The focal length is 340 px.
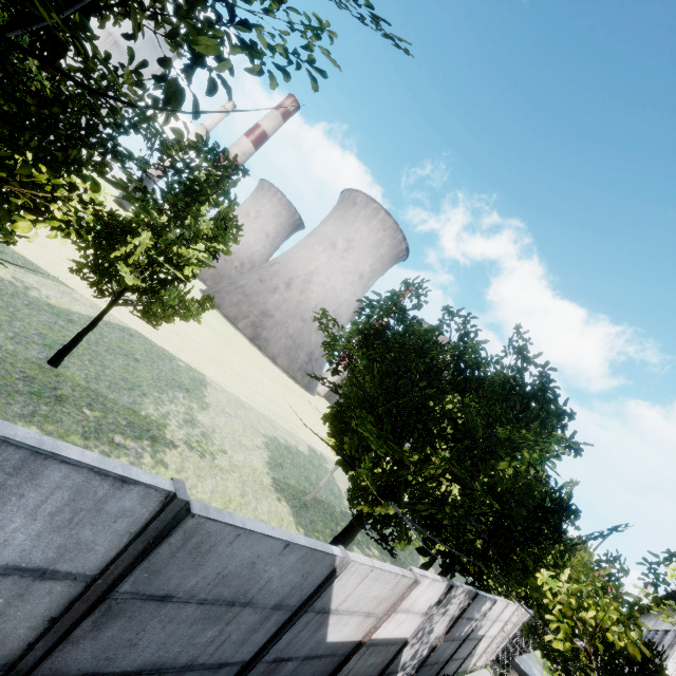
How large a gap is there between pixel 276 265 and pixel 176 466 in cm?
7240

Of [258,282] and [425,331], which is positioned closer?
[425,331]

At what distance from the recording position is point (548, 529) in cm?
650

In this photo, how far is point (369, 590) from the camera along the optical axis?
18.6ft

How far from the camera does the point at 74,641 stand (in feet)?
9.42

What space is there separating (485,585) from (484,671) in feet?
36.7

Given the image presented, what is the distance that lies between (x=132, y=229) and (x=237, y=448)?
1373 centimetres

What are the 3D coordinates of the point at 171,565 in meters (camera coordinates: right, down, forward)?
(-1.51, 2.07, 3.07)

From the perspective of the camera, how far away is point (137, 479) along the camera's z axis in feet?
8.91

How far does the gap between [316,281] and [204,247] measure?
2671 inches

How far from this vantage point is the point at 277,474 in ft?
57.7

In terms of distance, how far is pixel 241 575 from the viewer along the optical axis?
145 inches

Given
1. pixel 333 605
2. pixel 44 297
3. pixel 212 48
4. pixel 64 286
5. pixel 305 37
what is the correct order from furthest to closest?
pixel 64 286, pixel 44 297, pixel 333 605, pixel 305 37, pixel 212 48

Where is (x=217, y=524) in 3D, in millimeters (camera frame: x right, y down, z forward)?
(-1126, 1735, 3146)

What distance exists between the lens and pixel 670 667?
42.7 feet

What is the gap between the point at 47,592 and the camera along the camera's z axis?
8.73 ft

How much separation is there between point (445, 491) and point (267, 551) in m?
6.61

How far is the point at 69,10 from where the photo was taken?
2977mm

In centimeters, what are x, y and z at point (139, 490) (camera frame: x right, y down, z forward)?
(-161, 124, 275)

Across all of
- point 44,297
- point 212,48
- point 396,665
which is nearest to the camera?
point 212,48

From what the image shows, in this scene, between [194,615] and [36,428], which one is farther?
[36,428]

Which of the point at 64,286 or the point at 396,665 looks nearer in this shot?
the point at 396,665

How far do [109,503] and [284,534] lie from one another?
196 centimetres
